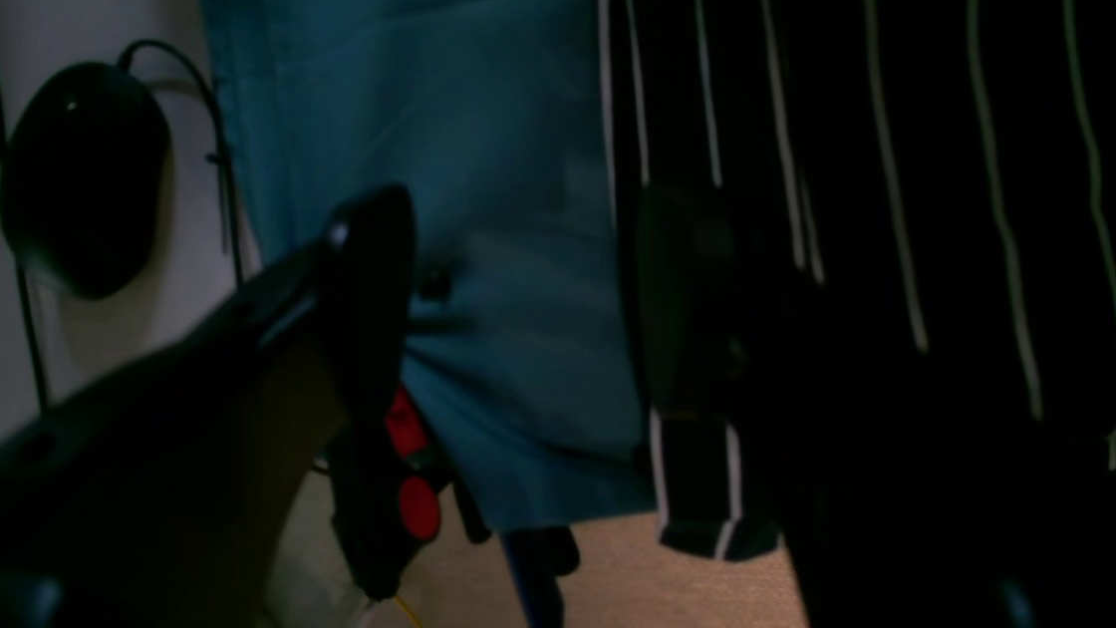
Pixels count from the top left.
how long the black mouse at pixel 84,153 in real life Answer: Approximately 105 mm
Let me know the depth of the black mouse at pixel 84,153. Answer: Approximately 234 mm
